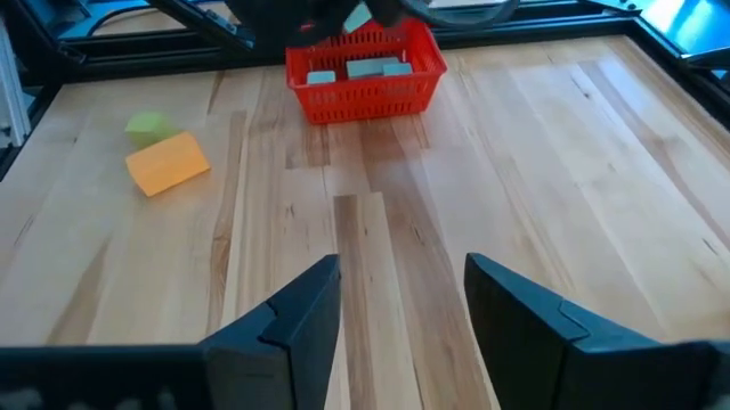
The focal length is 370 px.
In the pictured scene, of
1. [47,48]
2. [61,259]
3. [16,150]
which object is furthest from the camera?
[47,48]

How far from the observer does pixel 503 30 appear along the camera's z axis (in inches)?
18.83

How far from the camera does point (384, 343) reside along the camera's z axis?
256 millimetres

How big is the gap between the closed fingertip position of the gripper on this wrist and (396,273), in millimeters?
182

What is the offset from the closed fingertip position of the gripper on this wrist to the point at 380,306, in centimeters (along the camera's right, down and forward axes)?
(-0.5, 5.5, 16.3)

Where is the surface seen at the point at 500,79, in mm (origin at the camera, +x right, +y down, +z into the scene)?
(152, -152, 440)

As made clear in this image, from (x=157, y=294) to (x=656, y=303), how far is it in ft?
1.225

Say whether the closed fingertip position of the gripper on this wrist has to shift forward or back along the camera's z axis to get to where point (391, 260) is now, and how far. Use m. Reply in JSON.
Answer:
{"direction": "forward", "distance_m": 0.187}

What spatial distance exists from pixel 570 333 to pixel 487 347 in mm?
31

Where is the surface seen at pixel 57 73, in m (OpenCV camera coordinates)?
(-0.374, -0.158, 0.434)

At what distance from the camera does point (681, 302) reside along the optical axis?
0.271 m

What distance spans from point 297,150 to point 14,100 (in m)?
0.305

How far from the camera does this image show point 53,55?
0.418 m

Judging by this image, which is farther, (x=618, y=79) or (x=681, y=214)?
(x=618, y=79)

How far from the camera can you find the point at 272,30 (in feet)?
0.827

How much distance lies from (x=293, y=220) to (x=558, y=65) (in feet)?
1.235

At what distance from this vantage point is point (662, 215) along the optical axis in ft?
1.040

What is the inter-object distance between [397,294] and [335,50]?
11.72 inches

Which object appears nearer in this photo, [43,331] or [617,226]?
[43,331]

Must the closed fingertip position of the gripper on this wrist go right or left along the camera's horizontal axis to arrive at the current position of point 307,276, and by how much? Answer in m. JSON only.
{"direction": "left", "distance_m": 0.026}

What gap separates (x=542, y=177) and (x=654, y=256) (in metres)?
0.109

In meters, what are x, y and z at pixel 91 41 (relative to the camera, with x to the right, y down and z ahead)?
(-0.352, -0.207, 0.458)

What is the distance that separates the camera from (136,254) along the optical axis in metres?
0.302

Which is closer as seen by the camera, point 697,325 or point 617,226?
point 697,325

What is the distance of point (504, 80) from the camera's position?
0.438 metres

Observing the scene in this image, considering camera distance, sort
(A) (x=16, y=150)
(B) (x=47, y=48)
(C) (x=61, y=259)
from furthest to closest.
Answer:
(B) (x=47, y=48) > (A) (x=16, y=150) > (C) (x=61, y=259)

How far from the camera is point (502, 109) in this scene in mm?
405
